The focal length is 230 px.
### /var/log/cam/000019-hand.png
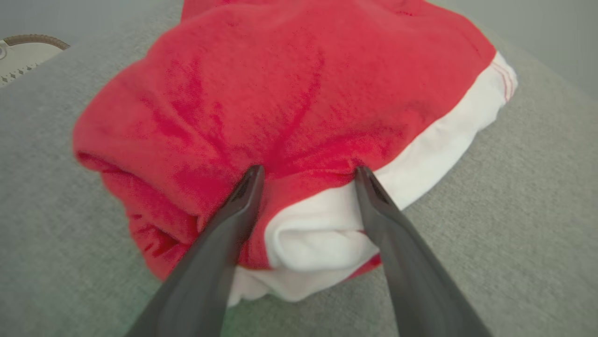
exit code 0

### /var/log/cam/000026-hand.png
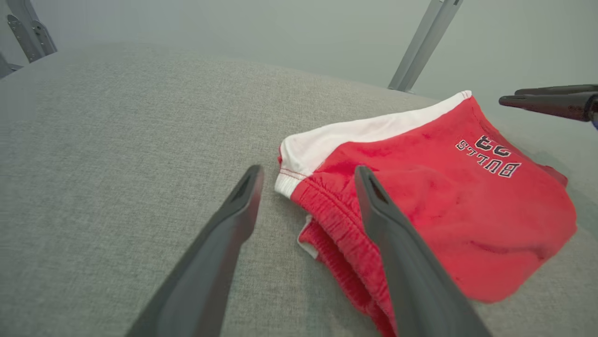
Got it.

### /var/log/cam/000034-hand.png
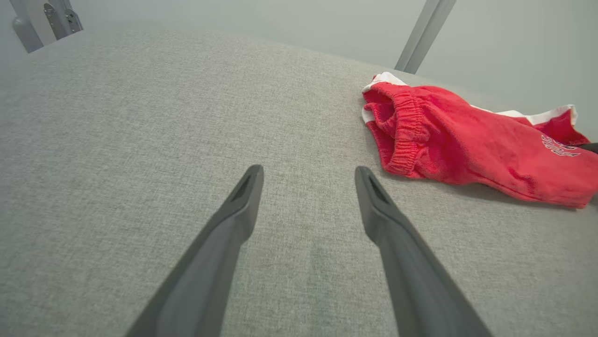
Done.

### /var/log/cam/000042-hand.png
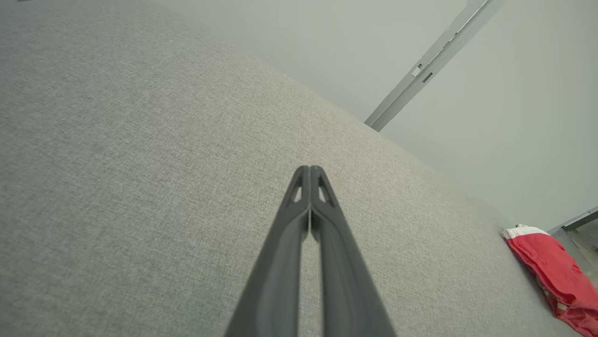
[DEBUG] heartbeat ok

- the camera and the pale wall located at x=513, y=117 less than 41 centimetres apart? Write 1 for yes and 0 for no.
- 0
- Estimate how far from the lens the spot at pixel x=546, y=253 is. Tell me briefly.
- Somewhere near 39.0 centimetres.
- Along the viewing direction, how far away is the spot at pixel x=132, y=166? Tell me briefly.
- Estimated at 16.1 centimetres.
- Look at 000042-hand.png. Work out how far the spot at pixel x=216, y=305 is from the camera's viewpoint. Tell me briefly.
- 13.8 centimetres from the camera.
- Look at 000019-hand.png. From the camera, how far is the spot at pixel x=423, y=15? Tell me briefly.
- Looks like 13.8 centimetres.
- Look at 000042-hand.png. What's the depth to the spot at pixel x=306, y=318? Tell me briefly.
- Its depth is about 15.9 centimetres.
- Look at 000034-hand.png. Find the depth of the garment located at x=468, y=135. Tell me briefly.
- Roughly 17.9 centimetres from the viewpoint.
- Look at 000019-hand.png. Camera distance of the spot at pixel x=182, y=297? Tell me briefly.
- I'd estimate 5.5 centimetres.
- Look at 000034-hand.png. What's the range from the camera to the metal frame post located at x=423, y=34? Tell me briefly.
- Roughly 61.5 centimetres from the viewpoint.
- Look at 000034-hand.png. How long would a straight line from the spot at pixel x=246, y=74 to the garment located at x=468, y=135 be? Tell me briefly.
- That's roughly 22.5 centimetres.
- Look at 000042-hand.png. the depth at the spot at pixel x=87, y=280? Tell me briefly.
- Around 11.5 centimetres.
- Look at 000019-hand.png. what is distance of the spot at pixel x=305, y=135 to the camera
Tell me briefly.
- 10.1 centimetres, roughly.
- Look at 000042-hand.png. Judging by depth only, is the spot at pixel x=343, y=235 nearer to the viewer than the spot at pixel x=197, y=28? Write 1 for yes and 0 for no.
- 1
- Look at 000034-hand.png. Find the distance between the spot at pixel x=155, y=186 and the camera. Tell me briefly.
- Looks like 14.9 centimetres.
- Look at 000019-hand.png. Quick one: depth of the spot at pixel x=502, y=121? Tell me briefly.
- The depth is 14.5 centimetres.
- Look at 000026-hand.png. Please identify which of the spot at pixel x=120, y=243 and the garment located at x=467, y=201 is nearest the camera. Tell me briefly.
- The spot at pixel x=120, y=243, it seems.
